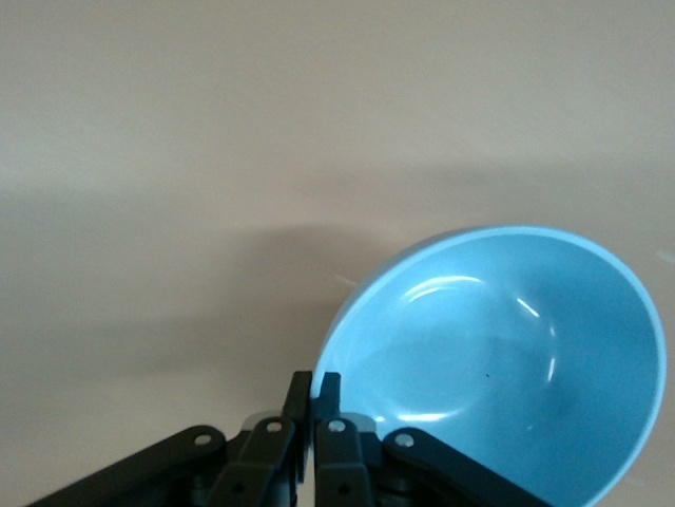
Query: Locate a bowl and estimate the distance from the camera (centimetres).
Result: (505, 349), 18.4 cm
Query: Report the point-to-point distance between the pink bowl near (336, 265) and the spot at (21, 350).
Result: I don't see any pink bowl in this image.
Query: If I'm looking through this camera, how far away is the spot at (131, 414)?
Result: 26.1 cm
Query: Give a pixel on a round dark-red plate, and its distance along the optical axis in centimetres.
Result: I don't see a round dark-red plate.
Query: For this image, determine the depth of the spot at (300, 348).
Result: 26.8 cm
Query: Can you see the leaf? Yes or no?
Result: No
